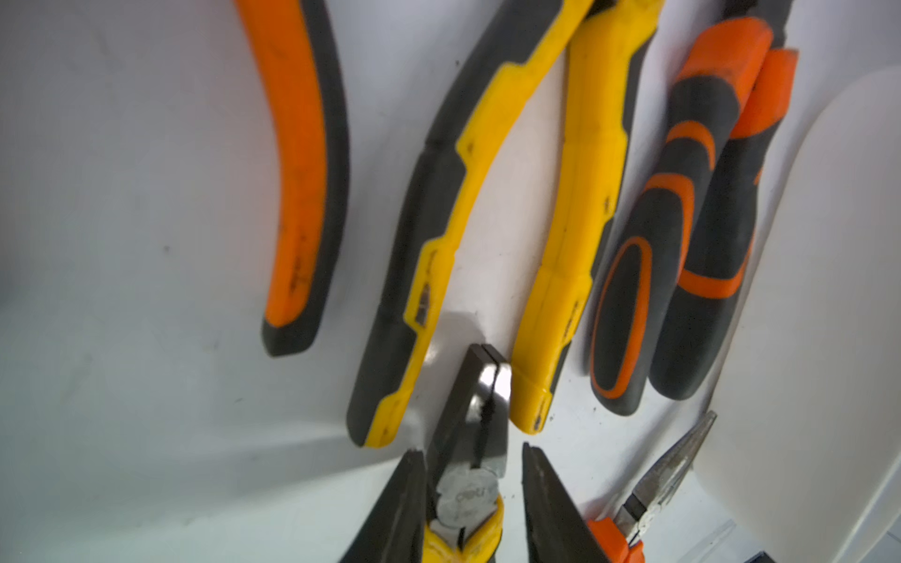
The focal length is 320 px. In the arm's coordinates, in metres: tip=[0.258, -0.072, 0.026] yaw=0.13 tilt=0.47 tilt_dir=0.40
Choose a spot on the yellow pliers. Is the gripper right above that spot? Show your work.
Yellow pliers: at (470, 492)
Where the gripper would land: (466, 461)
Offset right in the picture ≈ -0.001 m
Offset up in the picture ≈ -0.006 m
Picture right, in the arm's axes = (cos(yaw), sin(yaw)) = (cos(0.13), sin(0.13)) = (0.992, 0.130)
Picture up, in the arm's axes = (-sin(yaw), cos(yaw)) = (-0.130, 0.992)
Move = offset right × picture right + offset up × picture up = -0.001 × (0.992, 0.130) + (-0.006) × (-0.130, 0.992) = (0.000, -0.006) m
Target = tip + move = (0.258, -0.072) + (0.000, -0.006) = (0.258, -0.078) m
Length of the move = √(0.000² + (-0.006)²) = 0.006 m
Lined up (within 0.02 m)? 0.006 < 0.02, so yes
